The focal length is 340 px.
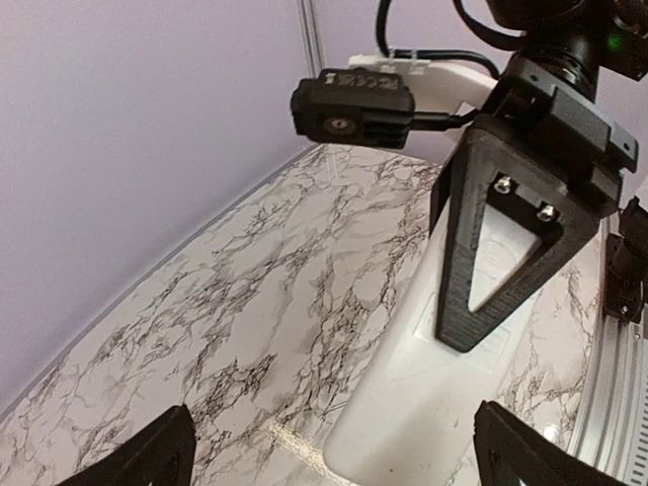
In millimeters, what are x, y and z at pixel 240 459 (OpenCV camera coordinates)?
(-104, 241, 337)

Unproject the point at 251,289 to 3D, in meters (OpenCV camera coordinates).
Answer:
(-0.125, 0.062, 0.534)

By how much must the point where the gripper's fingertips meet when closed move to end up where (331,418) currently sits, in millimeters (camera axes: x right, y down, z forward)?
(0, 142, 273)

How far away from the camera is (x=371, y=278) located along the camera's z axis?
518 millimetres

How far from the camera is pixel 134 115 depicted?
1.648 feet

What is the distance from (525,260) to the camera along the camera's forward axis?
124 millimetres

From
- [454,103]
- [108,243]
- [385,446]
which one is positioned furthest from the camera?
[108,243]

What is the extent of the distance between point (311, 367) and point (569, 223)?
36.8 centimetres

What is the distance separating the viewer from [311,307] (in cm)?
49.3

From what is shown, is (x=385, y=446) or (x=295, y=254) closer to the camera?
(x=385, y=446)

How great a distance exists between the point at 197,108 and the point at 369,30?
0.417m

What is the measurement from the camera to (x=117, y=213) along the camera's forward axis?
1.765ft

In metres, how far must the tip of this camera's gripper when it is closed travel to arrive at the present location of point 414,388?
0.039

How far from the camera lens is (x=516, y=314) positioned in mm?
124

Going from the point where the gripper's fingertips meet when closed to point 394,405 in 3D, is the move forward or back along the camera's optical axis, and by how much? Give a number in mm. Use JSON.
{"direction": "forward", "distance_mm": 24}

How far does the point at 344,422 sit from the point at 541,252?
0.101 metres

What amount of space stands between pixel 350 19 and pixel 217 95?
359mm

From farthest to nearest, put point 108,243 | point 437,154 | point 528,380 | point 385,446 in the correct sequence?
point 437,154 → point 108,243 → point 528,380 → point 385,446

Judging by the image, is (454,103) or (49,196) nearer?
(454,103)

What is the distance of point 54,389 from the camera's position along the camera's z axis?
1.366ft

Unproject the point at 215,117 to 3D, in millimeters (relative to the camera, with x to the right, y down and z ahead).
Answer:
(-236, -272, 642)

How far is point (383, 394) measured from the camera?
4.66 inches

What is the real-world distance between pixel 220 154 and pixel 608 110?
0.805m

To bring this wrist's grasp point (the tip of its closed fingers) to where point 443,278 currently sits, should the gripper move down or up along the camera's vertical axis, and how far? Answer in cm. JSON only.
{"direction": "up", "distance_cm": 4.2}

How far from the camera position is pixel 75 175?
45.1 cm

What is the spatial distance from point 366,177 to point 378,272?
0.282 m

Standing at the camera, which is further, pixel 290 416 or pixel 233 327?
pixel 233 327
